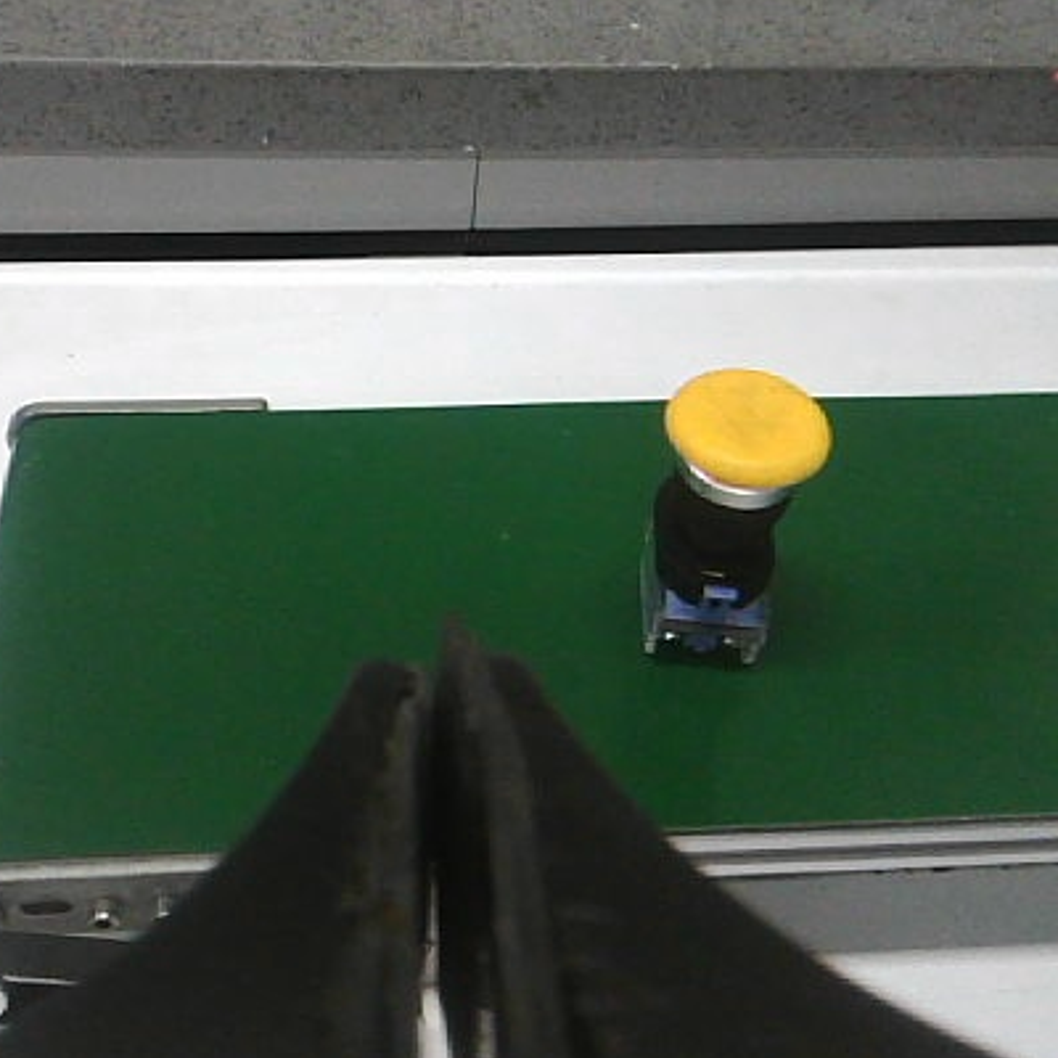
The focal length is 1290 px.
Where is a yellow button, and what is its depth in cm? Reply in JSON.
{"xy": [739, 424], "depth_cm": 29.6}
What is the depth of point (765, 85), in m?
0.526
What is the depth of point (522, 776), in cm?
9.4
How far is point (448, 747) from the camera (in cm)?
11.4
